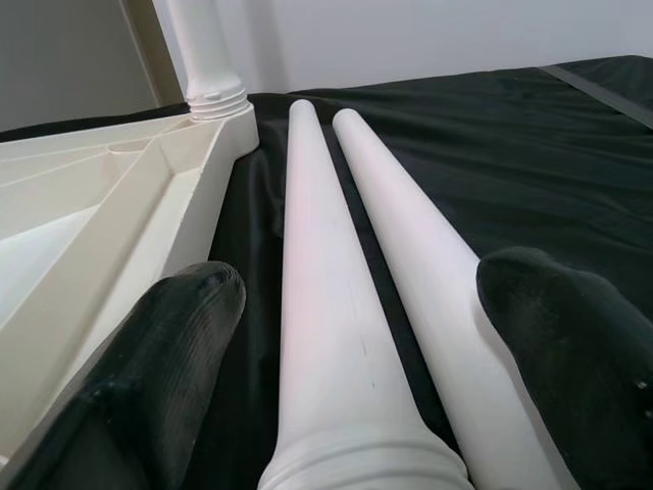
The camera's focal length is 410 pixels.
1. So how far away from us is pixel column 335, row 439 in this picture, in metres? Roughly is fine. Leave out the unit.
0.08
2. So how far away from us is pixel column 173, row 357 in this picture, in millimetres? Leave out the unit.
64
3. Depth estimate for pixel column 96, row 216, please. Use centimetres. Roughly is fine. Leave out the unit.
21
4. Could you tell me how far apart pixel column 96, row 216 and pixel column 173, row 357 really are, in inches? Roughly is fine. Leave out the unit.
7
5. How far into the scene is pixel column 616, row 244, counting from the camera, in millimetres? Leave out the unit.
208
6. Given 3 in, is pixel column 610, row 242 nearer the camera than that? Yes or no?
No
